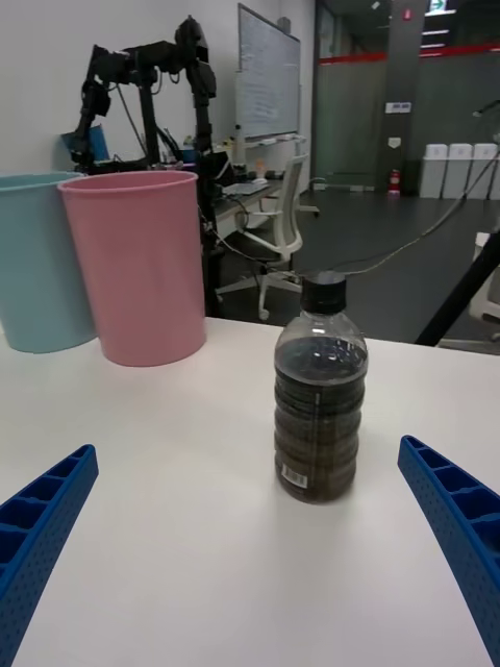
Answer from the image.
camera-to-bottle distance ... 0.285m
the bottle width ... 0.066m
